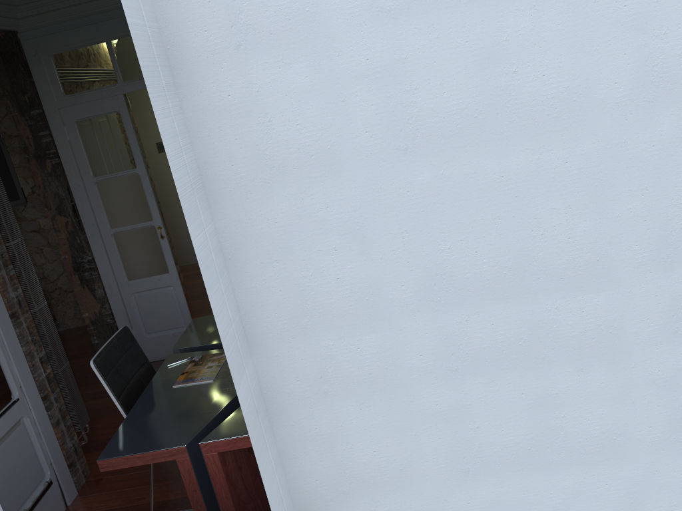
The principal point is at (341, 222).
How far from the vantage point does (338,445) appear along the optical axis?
181 centimetres

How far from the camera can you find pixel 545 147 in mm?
1553

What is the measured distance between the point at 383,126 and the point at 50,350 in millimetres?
2749

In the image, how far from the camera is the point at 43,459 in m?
3.21

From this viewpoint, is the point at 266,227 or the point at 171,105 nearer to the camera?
the point at 171,105

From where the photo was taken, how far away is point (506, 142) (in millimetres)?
1553

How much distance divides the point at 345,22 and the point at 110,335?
4.24 meters

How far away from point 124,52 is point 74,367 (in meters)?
2.81

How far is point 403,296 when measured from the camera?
168 cm

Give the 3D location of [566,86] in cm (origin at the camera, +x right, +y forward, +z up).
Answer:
(58, 151, 35)

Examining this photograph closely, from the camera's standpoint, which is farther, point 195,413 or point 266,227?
point 195,413

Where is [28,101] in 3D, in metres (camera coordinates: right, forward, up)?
(-2.37, 4.48, 0.92)

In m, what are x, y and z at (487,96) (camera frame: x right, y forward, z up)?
(0.38, 1.52, 0.33)

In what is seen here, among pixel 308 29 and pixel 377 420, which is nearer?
pixel 308 29

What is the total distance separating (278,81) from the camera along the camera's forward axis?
1.54m

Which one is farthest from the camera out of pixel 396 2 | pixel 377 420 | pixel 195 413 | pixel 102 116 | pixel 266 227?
pixel 102 116

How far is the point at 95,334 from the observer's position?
16.3 feet

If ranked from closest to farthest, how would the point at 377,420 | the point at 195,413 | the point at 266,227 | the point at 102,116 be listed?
1. the point at 266,227
2. the point at 377,420
3. the point at 195,413
4. the point at 102,116

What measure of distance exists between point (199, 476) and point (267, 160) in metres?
1.60

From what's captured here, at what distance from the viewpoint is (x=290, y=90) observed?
1542mm

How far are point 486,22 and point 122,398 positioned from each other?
8.17ft

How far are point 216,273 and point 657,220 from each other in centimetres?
120

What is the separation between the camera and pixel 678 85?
1.50m
